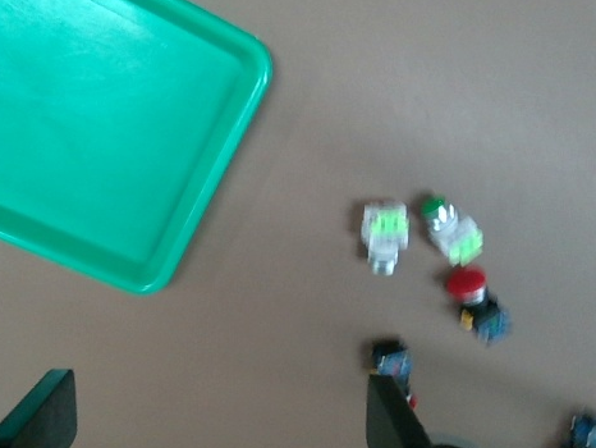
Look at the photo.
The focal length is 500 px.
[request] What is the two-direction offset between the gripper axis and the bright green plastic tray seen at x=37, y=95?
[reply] Left 6.8 inches and up 5.6 inches.
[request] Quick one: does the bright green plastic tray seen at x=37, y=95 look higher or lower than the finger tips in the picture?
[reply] Higher.
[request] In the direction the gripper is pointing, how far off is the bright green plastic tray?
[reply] Approximately 10.5 inches.
